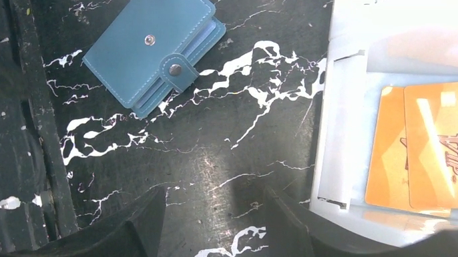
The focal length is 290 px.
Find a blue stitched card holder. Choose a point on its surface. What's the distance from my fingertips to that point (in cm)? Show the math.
Where the fingertips would meet: at (213, 192), depth ≈ 14.9 cm
Blue stitched card holder: at (164, 30), depth ≈ 22.5 cm
Forward = object depth - fingertip depth = 22.5 - 14.9 = 7.6 cm
Right of the fingertips ≈ -3.9 cm
Down from the fingertips ≈ -11.6 cm
Total distance = sqrt(forward^2 + right^2 + down^2) = sqrt(7.6^2 + (-3.9)^2 + (-11.6)^2) = 14.4 cm
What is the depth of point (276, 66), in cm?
22.8
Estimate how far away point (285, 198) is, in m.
0.12
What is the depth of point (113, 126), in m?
0.26
